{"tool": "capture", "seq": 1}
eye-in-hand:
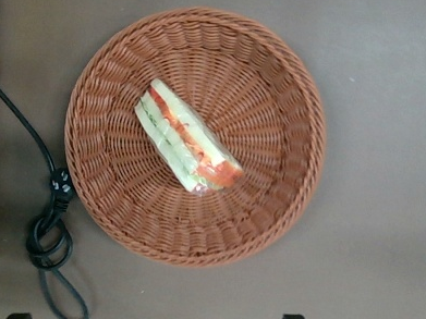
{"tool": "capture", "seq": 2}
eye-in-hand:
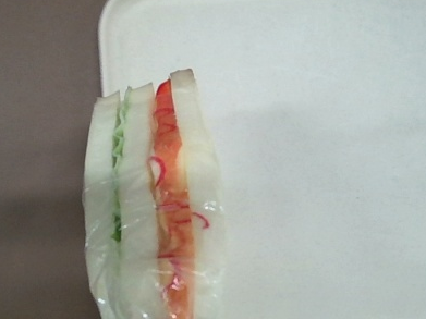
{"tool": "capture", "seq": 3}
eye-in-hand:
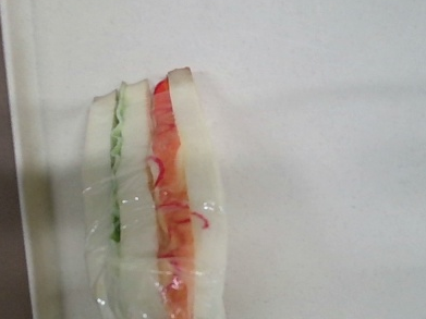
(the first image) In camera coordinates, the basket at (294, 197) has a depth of 0.490 m.
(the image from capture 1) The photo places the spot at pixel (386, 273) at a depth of 0.566 m.
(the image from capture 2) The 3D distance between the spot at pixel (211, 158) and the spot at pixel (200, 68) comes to 0.136 m.
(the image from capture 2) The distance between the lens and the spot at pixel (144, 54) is 0.277 m.
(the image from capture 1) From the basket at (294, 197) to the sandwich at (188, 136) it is 0.149 m.
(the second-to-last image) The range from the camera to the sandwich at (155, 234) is 0.132 m.
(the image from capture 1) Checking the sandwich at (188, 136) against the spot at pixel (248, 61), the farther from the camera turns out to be the spot at pixel (248, 61).
